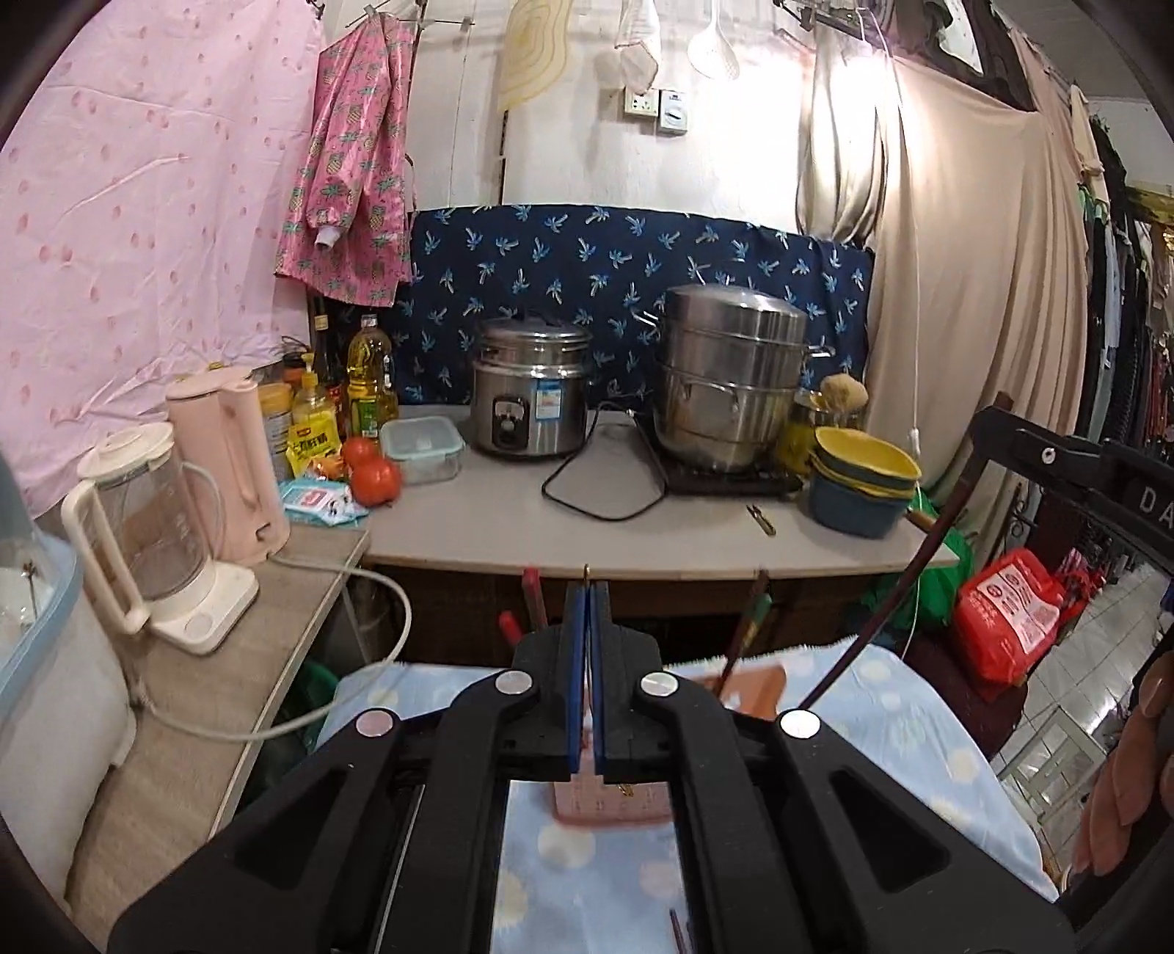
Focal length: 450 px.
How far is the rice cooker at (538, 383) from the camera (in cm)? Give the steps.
Real span ≈ 22.1 cm
Endpoints: (473, 381), (587, 386)
Span in pixels = √((587 - 473)² + (386 - 381)²) = 114 px
Distance from the camera = focal length · real span / span in pixels = 450 · 22.1 / 114 = 87.2 cm
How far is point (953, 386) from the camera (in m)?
0.911
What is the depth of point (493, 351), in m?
0.812
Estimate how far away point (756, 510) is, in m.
0.795
